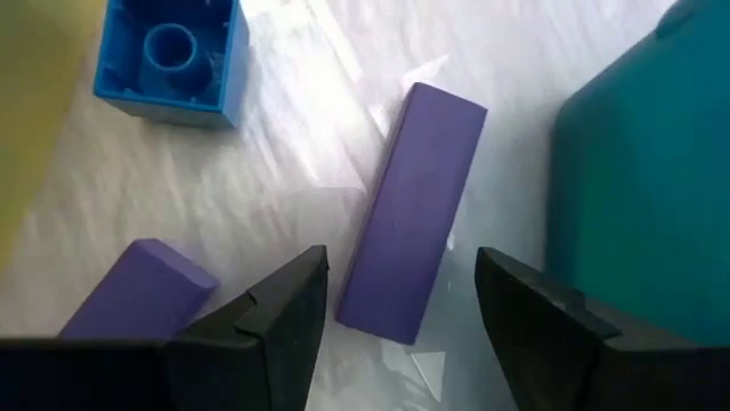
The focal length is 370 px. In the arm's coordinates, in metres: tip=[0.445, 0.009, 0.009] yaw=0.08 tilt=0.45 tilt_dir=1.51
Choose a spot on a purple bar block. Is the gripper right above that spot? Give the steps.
Purple bar block: pixel (413, 211)
Where the gripper would land: (399, 269)
Error right in the image ~ 0.003 m
Error up in the image ~ 0.017 m
Image right, in the arm's axes = (cos(yaw), sin(yaw)) = (cos(0.08), sin(0.08)) = (0.997, 0.080)
Image up, in the arm's axes = (-sin(yaw), cos(yaw)) = (-0.080, 0.997)
Move = error right * image right + error up * image up = 0.003 * (0.997, 0.080) + 0.017 * (-0.080, 0.997) = (0.002, 0.017) m
New position = tip + move = (0.445, 0.009) + (0.002, 0.017) = (0.447, 0.026) m
Distance to move = sqrt(0.002**2 + 0.017**2) = 0.017 m
Lined up (within 0.02 m)? 0.017 < 0.02, so yes
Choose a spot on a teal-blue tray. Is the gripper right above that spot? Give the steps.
Teal-blue tray: pixel (650, 171)
Where the gripper would land: (399, 269)
Error right in the image ~ 0.050 m
Error up in the image ~ 0.024 m
Image right, in the arm's axes = (cos(yaw), sin(yaw)) = (cos(0.08), sin(0.08)) = (0.997, 0.080)
Image up, in the arm's axes = (-sin(yaw), cos(yaw)) = (-0.080, 0.997)
Move = error right * image right + error up * image up = 0.050 * (0.997, 0.080) + 0.024 * (-0.080, 0.997) = (0.048, 0.028) m
New position = tip + move = (0.445, 0.009) + (0.048, 0.028) = (0.493, 0.037) m
Distance to move = sqrt(0.048**2 + 0.028**2) = 0.056 m
Lined up (within 0.02 m)? 0.056 >= 0.02, so no
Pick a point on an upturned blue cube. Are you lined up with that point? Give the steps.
Upturned blue cube: pixel (171, 57)
Where the gripper would land: (399, 269)
Error right in the image ~ -0.065 m
Error up in the image ~ 0.059 m
Image right, in the arm's axes = (cos(yaw), sin(yaw)) = (cos(0.08), sin(0.08)) = (0.997, 0.080)
Image up, in the arm's axes = (-sin(yaw), cos(yaw)) = (-0.080, 0.997)
Move = error right * image right + error up * image up = -0.065 * (0.997, 0.080) + 0.059 * (-0.080, 0.997) = (-0.070, 0.054) m
New position = tip + move = (0.445, 0.009) + (-0.070, 0.054) = (0.375, 0.063) m
Distance to move = sqrt((-0.070)**2 + 0.054**2) = 0.088 m
Lined up (within 0.02 m)? 0.088 >= 0.02, so no
